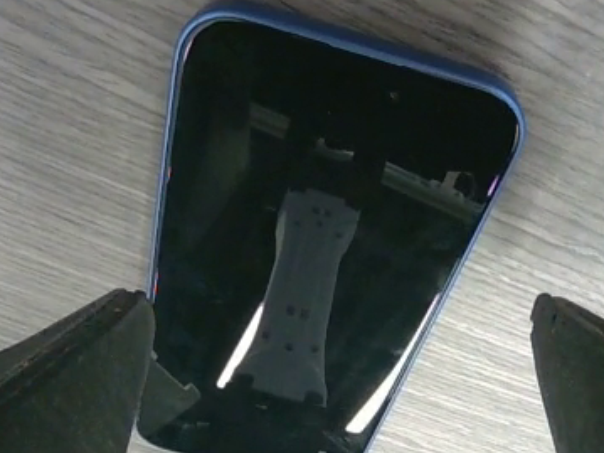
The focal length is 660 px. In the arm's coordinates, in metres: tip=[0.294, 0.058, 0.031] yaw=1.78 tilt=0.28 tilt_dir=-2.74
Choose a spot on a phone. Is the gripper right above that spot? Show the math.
Phone: at (337, 165)
Where the gripper would land: (344, 260)
Offset right in the picture ≈ -0.001 m
Offset up in the picture ≈ 0.027 m
Picture right, in the arm's axes = (cos(yaw), sin(yaw)) = (cos(1.78), sin(1.78)) = (-0.208, 0.978)
Picture up, in the arm's axes = (-sin(yaw), cos(yaw)) = (-0.978, -0.208)
Move = offset right × picture right + offset up × picture up = -0.001 × (-0.208, 0.978) + 0.027 × (-0.978, -0.208) = (-0.026, -0.007) m
New position = tip + move = (0.294, 0.058) + (-0.026, -0.007) = (0.268, 0.051) m
Distance to move = √((-0.026)² + (-0.007)²) = 0.027 m
Lined up (within 0.02 m)? 0.027 ≥ 0.02, so no
